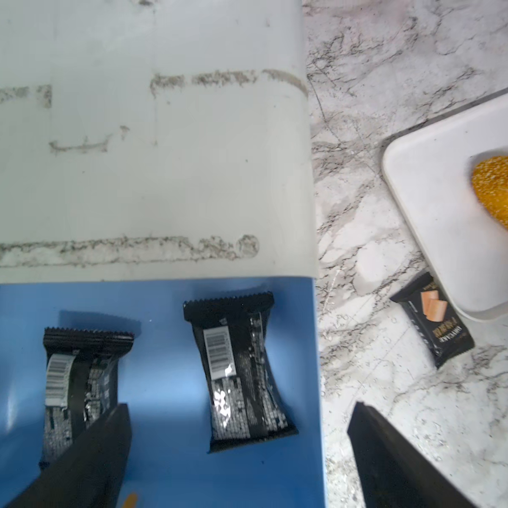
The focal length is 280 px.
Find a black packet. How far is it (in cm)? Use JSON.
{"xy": [436, 320], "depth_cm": 30.2}
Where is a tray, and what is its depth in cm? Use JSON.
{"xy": [495, 274], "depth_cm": 31.7}
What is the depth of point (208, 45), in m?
0.131
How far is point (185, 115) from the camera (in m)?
0.126
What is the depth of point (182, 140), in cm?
12.4
